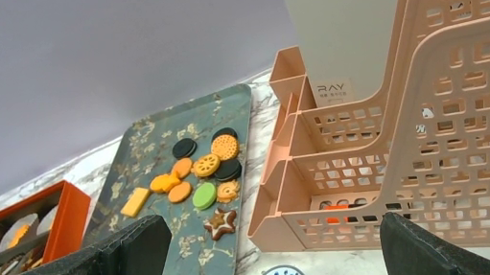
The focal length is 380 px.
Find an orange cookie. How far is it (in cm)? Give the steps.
Pixel: (178, 194)
Opposite edges: (171, 201), (189, 183)
Size in pixels = √((189 − 171)² + (201 − 183)²) = 25 px
Real size ≈ 4.2 cm
Distance from the camera = focal length × real size ÷ size in pixels = 380 × 4.2 ÷ 25 = 63.8 cm
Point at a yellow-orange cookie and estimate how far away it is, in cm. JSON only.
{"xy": [225, 147], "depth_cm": 63.1}
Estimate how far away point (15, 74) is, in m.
0.705
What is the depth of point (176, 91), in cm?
78.5
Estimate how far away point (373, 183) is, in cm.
47.6
